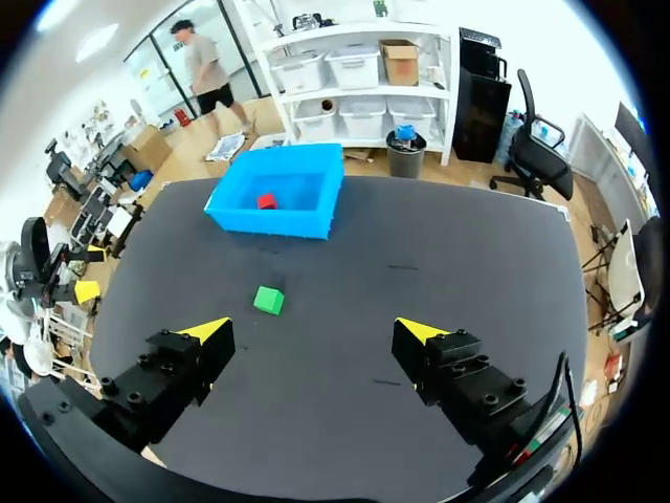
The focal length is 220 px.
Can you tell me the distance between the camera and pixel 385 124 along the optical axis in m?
1.282

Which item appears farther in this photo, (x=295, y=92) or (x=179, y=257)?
(x=295, y=92)

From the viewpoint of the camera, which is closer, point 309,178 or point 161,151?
point 309,178

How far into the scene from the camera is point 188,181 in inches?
22.28

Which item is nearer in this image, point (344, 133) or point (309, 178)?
point (309, 178)

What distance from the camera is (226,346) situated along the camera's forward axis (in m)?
0.090

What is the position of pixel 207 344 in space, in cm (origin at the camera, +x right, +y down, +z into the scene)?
(-4.6, 4.0, 7.3)

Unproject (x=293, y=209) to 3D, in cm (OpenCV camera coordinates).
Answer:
(-5.3, -6.6, 40.2)

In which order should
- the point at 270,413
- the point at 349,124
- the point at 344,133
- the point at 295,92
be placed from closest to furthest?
the point at 270,413, the point at 295,92, the point at 349,124, the point at 344,133

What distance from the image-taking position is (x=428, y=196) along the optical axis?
13.91 inches

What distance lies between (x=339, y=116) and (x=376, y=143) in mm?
332

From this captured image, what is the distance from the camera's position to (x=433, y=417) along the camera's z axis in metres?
0.184

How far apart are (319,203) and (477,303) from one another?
0.862ft

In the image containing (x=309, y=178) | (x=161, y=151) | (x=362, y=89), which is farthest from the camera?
(x=161, y=151)

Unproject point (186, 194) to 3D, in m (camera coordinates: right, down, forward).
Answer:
(-0.384, -0.142, 0.530)

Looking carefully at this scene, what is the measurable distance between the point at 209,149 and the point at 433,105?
2.356 metres

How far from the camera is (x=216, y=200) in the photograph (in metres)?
0.379

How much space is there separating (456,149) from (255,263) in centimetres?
164.0

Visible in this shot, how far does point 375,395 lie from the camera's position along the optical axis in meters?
0.220

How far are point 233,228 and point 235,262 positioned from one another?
0.068 m

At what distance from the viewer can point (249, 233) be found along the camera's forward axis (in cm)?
39.5

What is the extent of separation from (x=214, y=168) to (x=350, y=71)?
1270 mm

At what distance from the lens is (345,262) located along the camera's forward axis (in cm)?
32.5
